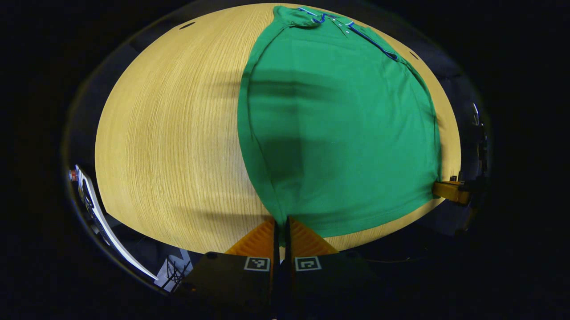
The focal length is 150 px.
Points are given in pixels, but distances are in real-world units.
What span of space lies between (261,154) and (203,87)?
11.3 centimetres

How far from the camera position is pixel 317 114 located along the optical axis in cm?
13.9

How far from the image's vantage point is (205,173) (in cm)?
13.3

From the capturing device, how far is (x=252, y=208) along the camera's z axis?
14.4 cm

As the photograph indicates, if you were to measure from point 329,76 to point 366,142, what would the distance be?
0.337 ft

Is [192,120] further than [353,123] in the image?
No

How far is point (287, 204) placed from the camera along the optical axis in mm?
147

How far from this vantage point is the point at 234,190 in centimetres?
13.9

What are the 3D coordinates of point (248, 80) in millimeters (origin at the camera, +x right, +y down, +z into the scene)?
(-37, -102, 125)

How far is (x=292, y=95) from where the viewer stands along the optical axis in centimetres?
13.3

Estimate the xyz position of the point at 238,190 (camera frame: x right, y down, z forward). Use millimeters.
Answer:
(-46, 32, 140)

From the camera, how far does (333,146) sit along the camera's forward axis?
5.75 inches

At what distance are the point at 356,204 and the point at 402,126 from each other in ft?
0.51

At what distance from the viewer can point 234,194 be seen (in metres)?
0.14

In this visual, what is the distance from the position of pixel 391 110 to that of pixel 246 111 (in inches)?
7.78

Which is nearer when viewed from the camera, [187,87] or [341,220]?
[187,87]

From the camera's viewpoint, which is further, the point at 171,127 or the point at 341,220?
the point at 341,220

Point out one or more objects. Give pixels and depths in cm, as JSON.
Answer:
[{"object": "bare wooden table", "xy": [169, 133], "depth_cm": 11.8}]
